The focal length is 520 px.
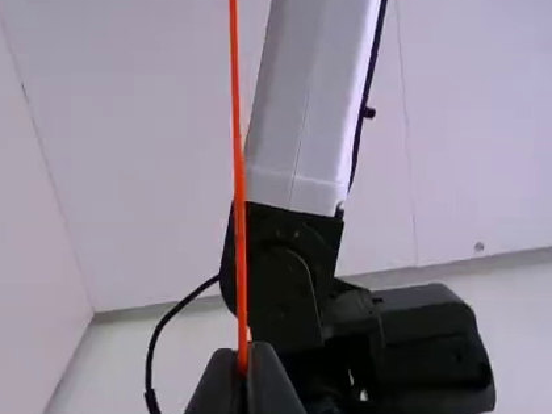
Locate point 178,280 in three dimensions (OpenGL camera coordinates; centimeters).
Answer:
(-18.0, -13.4, -94.1)

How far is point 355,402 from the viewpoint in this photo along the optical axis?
27.3 cm

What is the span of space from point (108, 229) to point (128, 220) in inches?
1.58

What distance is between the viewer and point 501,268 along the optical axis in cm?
94.2

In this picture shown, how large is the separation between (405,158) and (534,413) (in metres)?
0.408

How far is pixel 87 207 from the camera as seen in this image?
0.873 meters

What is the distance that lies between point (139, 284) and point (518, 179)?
68.6cm

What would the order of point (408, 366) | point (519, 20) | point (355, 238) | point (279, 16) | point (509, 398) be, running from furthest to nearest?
point (355, 238), point (519, 20), point (509, 398), point (408, 366), point (279, 16)

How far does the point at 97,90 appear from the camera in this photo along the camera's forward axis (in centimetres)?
79.9

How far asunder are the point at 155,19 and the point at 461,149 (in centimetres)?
53.5

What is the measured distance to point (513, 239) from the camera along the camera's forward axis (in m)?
0.933

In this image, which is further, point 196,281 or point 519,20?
point 196,281

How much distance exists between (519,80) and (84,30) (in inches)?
26.98

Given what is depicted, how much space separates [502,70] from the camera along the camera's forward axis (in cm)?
82.2

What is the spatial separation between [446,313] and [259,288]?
0.331 ft

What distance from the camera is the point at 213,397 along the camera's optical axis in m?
0.072

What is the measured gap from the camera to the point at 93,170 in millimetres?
849

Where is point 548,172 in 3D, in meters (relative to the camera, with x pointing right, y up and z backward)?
(0.456, 0.058, -0.889)

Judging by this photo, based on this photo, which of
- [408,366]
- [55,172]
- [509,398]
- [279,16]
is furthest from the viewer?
[55,172]

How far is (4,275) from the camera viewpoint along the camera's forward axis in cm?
66.9

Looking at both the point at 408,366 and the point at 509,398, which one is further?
the point at 509,398

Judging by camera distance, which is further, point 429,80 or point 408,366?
point 429,80

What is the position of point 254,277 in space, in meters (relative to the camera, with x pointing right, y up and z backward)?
(-0.011, -0.034, -0.253)
